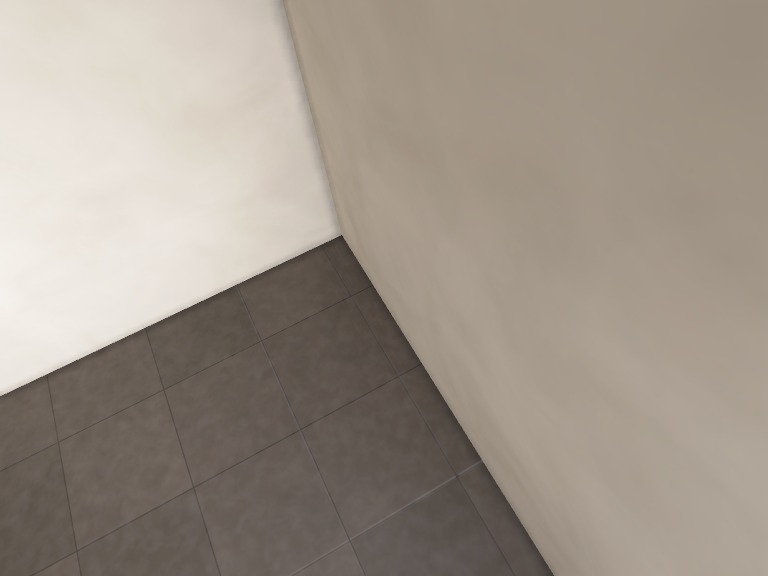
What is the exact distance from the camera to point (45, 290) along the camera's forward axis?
5.309ft

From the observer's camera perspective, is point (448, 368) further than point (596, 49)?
Yes

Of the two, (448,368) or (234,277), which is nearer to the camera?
(448,368)

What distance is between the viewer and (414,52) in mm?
736

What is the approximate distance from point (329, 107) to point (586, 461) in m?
1.064

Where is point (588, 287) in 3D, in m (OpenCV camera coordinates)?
(0.252, -0.001, 0.601)

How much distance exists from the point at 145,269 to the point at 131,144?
53.0cm

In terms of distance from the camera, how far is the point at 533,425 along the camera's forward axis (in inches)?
39.96

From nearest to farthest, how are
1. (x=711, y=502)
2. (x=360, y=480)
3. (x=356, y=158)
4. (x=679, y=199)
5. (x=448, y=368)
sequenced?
(x=679, y=199) < (x=711, y=502) < (x=356, y=158) < (x=448, y=368) < (x=360, y=480)

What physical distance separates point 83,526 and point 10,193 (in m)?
1.096

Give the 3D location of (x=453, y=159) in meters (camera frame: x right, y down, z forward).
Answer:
(0.111, -0.206, 0.782)

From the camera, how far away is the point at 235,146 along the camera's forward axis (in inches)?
61.01

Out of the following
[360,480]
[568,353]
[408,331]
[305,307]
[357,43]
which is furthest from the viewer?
[305,307]

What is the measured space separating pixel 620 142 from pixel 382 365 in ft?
4.820

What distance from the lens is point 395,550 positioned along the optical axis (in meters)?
1.523

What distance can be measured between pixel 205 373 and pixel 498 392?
47.67 inches

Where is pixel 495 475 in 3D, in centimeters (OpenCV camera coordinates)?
(35.6, 59.9, 156.1)

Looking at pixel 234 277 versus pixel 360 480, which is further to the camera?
pixel 234 277

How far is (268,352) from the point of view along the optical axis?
1.900 meters

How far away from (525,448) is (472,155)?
0.735 metres

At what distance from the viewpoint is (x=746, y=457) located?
1.593 ft

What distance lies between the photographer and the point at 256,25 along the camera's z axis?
129.6 centimetres

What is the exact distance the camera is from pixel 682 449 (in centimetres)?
57.7
